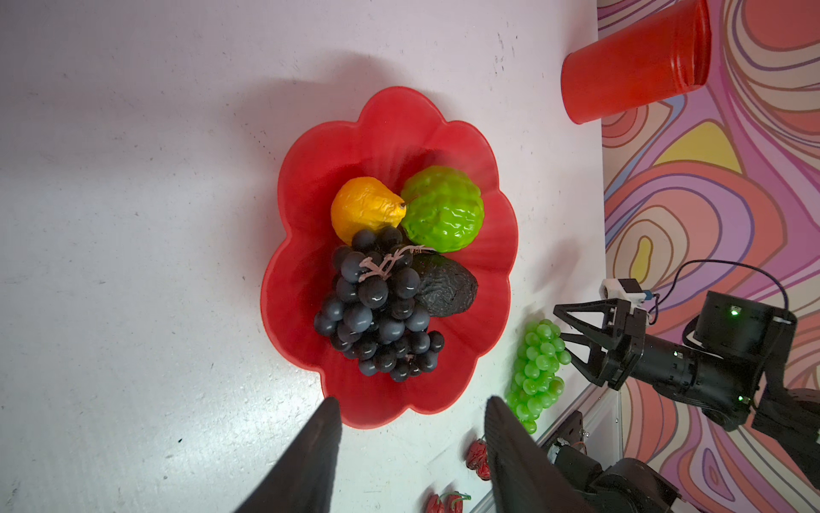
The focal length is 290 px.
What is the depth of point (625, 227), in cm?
60.0
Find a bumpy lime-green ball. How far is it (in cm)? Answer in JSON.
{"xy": [443, 208], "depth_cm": 23.2}
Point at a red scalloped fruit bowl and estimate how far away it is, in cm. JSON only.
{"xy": [390, 133], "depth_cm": 23.8}
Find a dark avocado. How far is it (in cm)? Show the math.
Position in the image: (445, 287)
Edge pixels: (442, 256), (449, 316)
Size in the image = √((449 - 442)² + (316 - 256)²) = 60 px
True size ≈ 5.1 cm
Distance = focal length · true size / size in the image = 290 · 5.1 / 60 = 24.6 cm
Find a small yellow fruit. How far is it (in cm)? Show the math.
Position in the image: (366, 208)
Edge pixels: (331, 217), (396, 194)
Size in the image = √((396 - 331)² + (217 - 194)²) = 69 px
True size ≈ 5.1 cm
Distance = focal length · true size / size in the image = 290 · 5.1 / 69 = 21.4 cm
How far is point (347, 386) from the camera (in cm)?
21.7
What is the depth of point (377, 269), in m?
0.173
